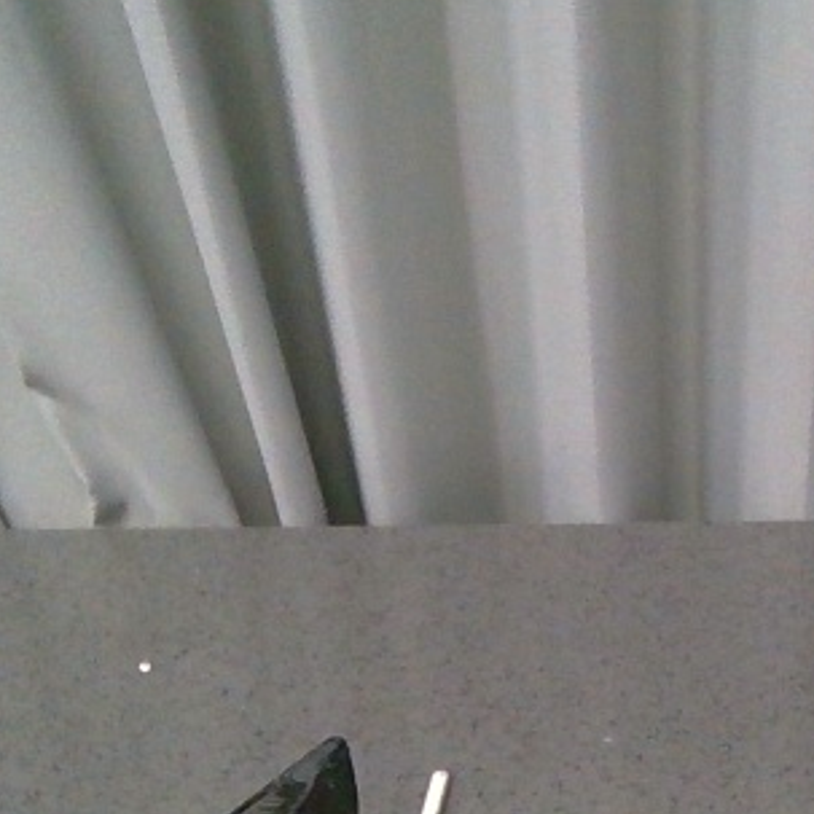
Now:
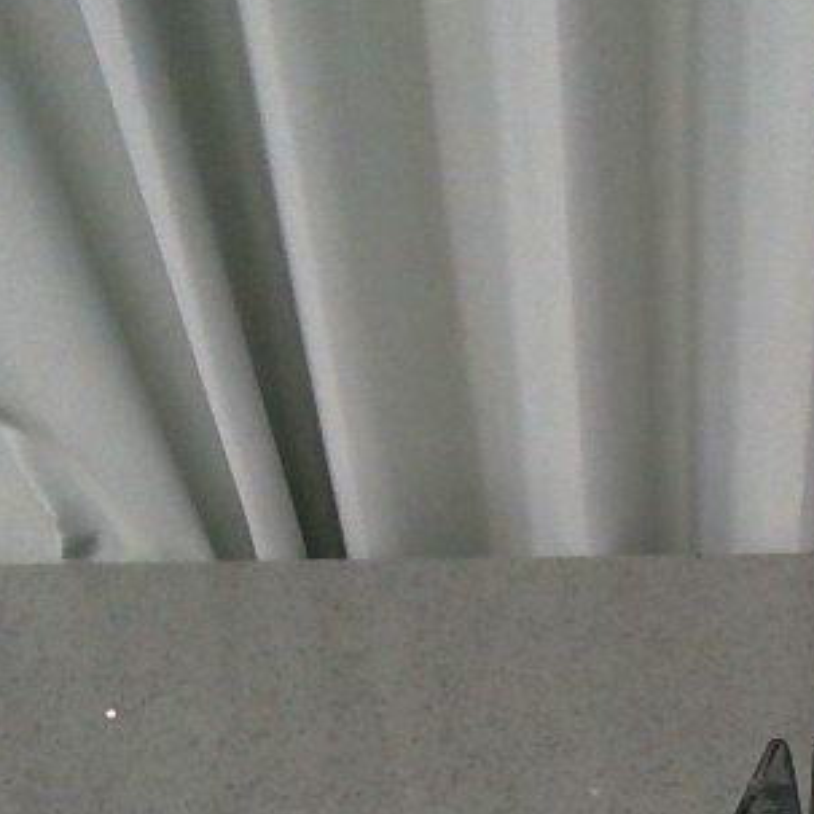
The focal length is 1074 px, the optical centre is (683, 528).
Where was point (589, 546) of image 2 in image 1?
[601, 514]
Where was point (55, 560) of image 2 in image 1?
[87, 525]
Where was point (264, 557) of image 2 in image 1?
[288, 523]
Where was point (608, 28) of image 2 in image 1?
[622, 10]
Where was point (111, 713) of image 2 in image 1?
[145, 666]
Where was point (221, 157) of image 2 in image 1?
[250, 135]
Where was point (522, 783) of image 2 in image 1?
[538, 731]
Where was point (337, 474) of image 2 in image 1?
[358, 443]
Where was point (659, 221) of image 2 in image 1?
[670, 198]
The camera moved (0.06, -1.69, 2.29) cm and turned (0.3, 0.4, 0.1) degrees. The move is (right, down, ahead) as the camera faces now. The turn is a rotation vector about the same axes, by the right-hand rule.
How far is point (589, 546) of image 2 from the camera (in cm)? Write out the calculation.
Same point in image 1: (601, 514)
Lens distortion: small
Without the rotation = (601, 514) rotated by (-0.3, -0.4, -0.1) degrees = (593, 520)
Shift in y = 520 - 546 = -26 px
Pixels from centre = 520 - 528 = -8 px
Depth = (focal length × move down - pixels from centre × move ahead) / shift = (1074 × (-1.69) - (-8) × 2.29) / (-26) = (-1815.06 - (-18.32)) / (-26) = -1796.74 / (-26) = 69.1 cm
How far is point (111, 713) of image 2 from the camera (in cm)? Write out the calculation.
Same point in image 1: (145, 666)
Lens distortion: small
Without the rotation = (145, 666) rotated by (-0.3, -0.4, -0.1) degrees = (135, 673)
Shift in y = 673 - 713 = -40 px
Pixels from centre = 673 - 528 = 145 px
Depth = (focal length × move down - pixels from centre × move ahead) / shift = (1074 × (-1.69) - 145 × 2.29) / (-40) = (-1815.06 - 332.05) / (-40) = -2147.11 / (-40) = 53.7 cm
